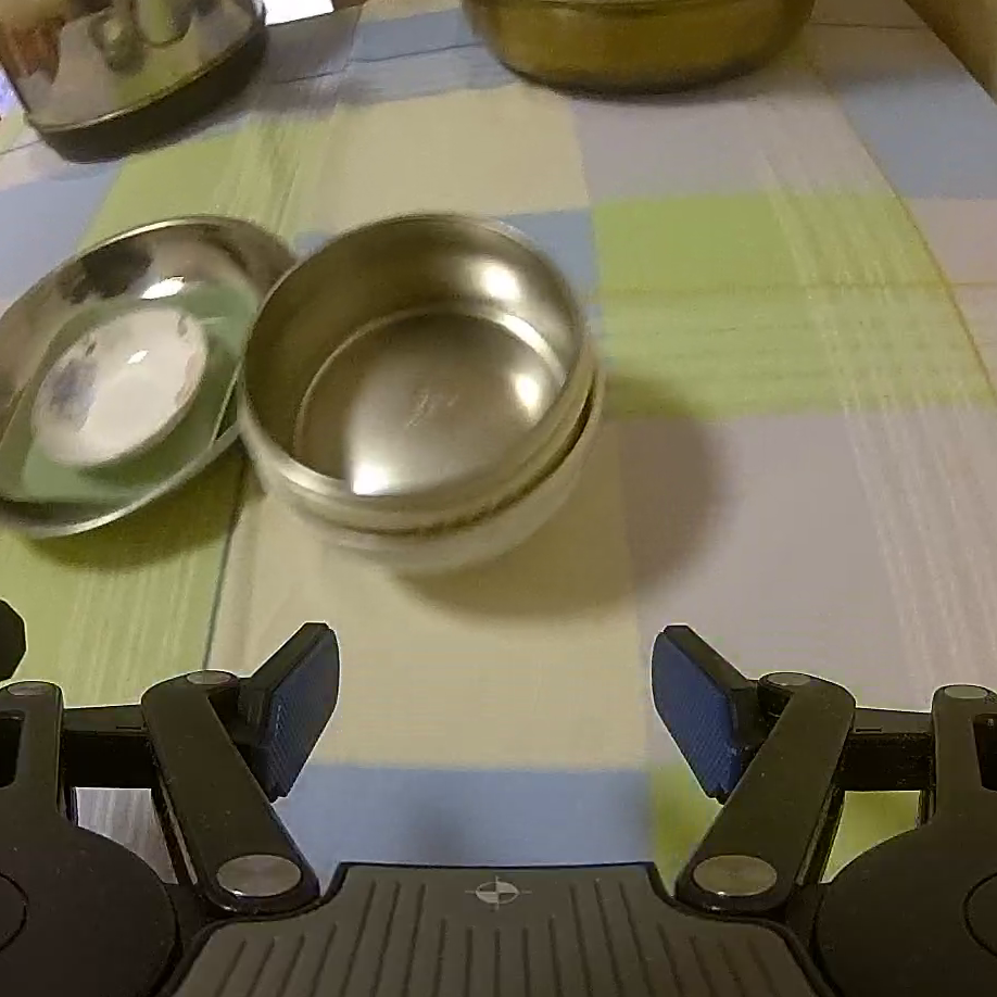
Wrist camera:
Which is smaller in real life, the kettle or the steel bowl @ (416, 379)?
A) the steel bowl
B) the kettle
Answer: A)
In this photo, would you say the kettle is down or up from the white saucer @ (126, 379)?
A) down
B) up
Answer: B)
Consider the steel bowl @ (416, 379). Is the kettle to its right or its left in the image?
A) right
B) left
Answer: B)
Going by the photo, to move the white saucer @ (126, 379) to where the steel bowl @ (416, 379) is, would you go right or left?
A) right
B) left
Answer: A)
